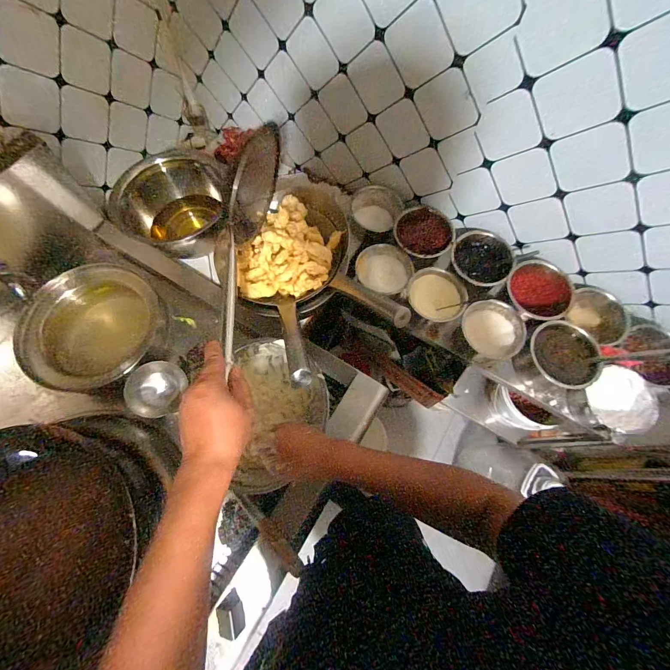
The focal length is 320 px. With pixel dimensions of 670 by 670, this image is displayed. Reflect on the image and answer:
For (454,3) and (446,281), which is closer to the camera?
(454,3)

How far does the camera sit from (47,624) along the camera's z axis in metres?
0.521

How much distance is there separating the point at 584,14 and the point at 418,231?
42.8cm

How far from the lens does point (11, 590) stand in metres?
0.527

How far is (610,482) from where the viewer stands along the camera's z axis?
949 millimetres

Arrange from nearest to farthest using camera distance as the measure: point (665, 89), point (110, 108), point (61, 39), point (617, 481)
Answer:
point (665, 89), point (61, 39), point (110, 108), point (617, 481)

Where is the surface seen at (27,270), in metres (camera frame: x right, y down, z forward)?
(-0.732, -0.154, 0.766)

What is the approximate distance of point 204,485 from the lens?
1.010 ft

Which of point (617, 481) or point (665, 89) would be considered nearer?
point (665, 89)

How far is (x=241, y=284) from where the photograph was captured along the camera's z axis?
608mm

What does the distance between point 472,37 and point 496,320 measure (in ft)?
1.657

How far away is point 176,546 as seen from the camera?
0.281m

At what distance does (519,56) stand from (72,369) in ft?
3.381

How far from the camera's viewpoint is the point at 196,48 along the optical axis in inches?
31.27

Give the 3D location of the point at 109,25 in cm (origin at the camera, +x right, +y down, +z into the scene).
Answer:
(-49.6, -68.1, 70.9)

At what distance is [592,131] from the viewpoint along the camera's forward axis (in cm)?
51.6

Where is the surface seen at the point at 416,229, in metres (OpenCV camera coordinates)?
(0.203, -0.261, 0.798)

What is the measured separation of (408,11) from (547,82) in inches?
9.86

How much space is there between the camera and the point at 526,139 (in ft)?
1.885

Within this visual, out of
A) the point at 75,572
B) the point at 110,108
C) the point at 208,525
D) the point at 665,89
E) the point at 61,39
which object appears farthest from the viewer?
the point at 110,108

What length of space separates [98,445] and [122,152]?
0.744 m

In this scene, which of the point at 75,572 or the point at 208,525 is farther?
the point at 75,572

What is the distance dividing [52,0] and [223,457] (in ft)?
3.004
